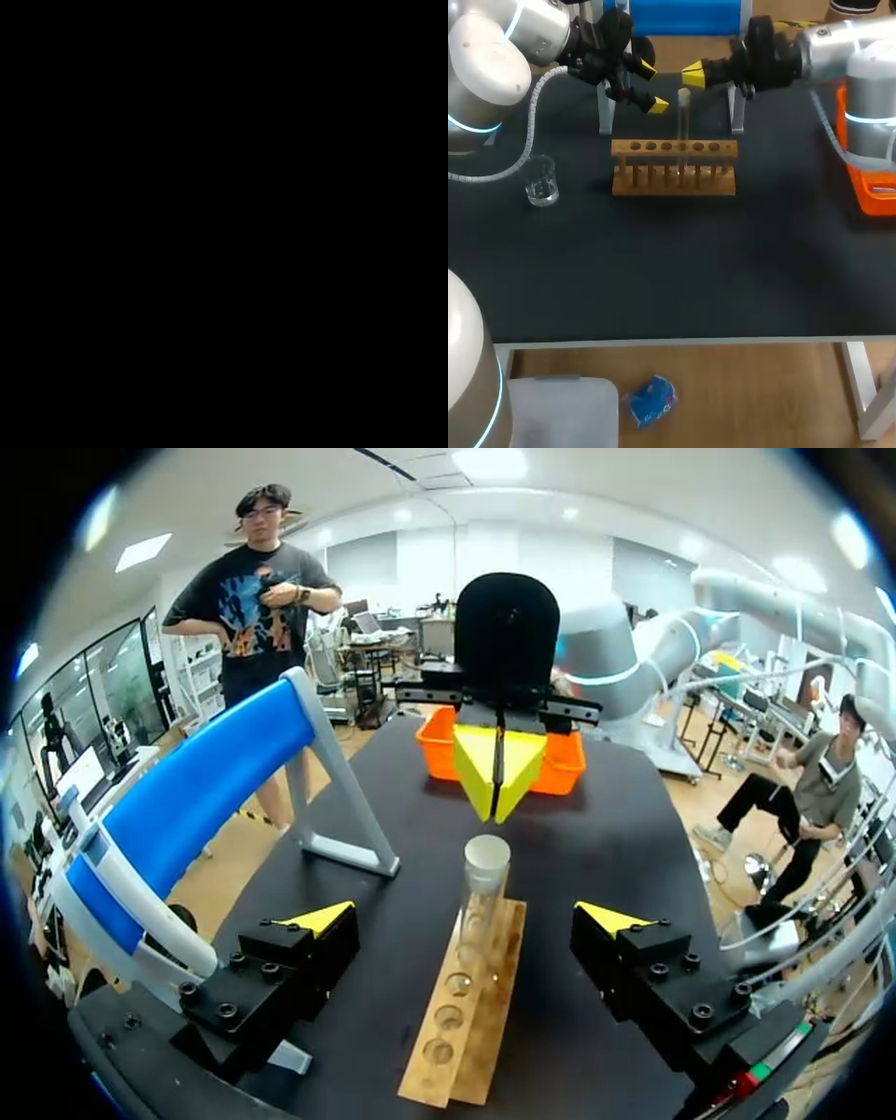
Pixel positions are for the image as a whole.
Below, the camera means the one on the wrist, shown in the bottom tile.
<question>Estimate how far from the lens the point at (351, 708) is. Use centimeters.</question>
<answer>Somewhere near 241.6cm.</answer>
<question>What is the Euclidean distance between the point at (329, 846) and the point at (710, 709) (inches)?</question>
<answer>Approximately 191.4in.</answer>
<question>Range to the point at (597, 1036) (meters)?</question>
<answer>Roughly 0.211m from the viewpoint.</answer>
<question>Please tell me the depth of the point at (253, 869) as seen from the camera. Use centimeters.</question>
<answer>It's about 131.2cm away.</answer>
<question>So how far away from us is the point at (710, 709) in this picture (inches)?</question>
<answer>I'd say 120.9in.</answer>
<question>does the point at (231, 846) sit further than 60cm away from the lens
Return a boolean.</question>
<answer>true</answer>
